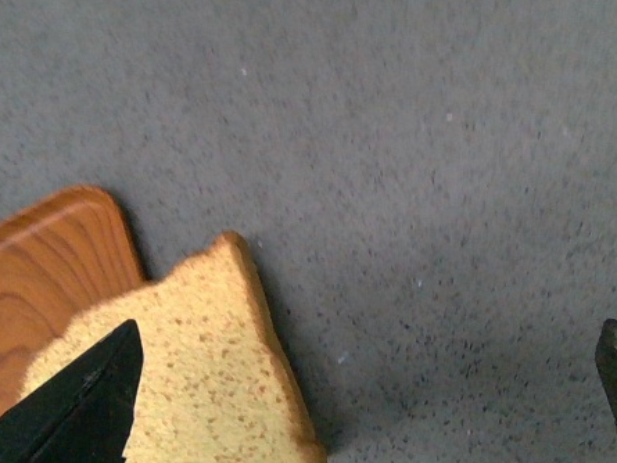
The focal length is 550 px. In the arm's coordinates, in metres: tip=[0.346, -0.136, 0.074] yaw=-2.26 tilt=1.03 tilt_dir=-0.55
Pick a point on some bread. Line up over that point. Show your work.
Bread: at (222, 431)
Spot straight below the gripper: (413, 438)
Gap right in the picture ≈ -0.079 m
Gap up in the picture ≈ 0.000 m
Picture right, in the arm's axes = (cos(yaw), sin(yaw)) = (cos(-2.26), sin(-2.26)) = (-0.636, -0.772)
Picture up, in the arm's axes = (-sin(yaw), cos(yaw)) = (0.772, -0.636)
Move = gap right × picture right + gap up × picture up = -0.079 × (-0.636, -0.772) + 0.000 × (0.772, -0.636) = (0.050, 0.061) m
Goal = tip + move = (0.346, -0.136) + (0.050, 0.061) = (0.396, -0.075) m
Length of the move = √(0.050² + 0.061²) = 0.079 m
Lined up before the move (within 0.02 m)? 0.079 ≥ 0.02, so no
